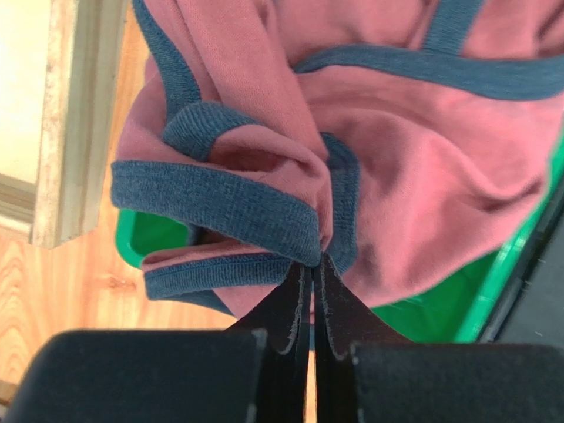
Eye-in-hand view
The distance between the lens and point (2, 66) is 0.305 metres.
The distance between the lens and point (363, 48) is 0.169 metres.
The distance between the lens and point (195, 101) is 0.144 metres.
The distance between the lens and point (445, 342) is 0.032 metres.
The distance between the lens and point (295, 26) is 0.182 metres.
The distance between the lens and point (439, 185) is 0.168 metres.
